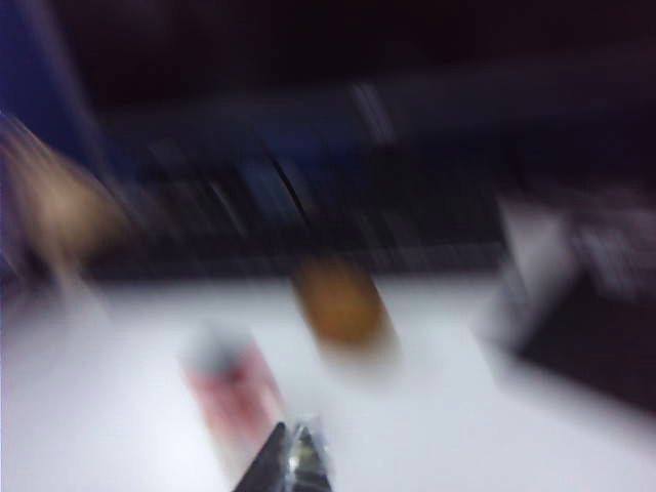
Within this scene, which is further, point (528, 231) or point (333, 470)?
point (528, 231)

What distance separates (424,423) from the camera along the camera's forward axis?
1.005 feet

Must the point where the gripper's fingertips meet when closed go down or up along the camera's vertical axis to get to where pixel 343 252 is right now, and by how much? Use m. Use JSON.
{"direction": "up", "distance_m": 0.029}

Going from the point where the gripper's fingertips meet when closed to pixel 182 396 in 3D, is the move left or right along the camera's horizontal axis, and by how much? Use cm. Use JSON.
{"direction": "left", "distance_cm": 10.8}

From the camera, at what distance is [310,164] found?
646mm

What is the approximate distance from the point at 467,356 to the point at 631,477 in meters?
0.124

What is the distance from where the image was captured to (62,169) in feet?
1.734

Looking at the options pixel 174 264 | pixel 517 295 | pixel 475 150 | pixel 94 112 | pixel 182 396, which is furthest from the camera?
pixel 475 150

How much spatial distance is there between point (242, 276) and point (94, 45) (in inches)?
11.40

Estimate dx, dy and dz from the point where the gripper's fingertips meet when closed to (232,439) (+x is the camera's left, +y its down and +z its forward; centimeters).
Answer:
(5.5, 8.5, 19.8)

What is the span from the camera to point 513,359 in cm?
34.2

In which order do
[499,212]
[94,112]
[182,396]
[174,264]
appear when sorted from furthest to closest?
[94,112], [174,264], [499,212], [182,396]

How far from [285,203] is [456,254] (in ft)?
0.729

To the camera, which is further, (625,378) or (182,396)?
(182,396)

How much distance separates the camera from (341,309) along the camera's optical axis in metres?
0.348

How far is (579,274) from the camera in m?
0.418

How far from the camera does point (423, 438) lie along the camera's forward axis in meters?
0.297

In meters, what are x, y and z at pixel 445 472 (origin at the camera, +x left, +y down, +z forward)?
(-0.065, 0.134, 0.275)

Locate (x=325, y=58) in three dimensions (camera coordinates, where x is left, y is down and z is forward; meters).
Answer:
(0.008, -0.179, 0.450)

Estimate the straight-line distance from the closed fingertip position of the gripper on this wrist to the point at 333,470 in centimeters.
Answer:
21.8

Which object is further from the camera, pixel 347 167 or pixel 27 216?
pixel 347 167

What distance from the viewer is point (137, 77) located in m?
0.497

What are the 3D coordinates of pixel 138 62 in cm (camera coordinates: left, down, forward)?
(20.3, -19.1, 48.9)

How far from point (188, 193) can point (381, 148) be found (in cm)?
27.9

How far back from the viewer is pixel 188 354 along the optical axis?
1.337 ft

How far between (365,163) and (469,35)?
232 millimetres

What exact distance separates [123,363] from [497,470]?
0.314m
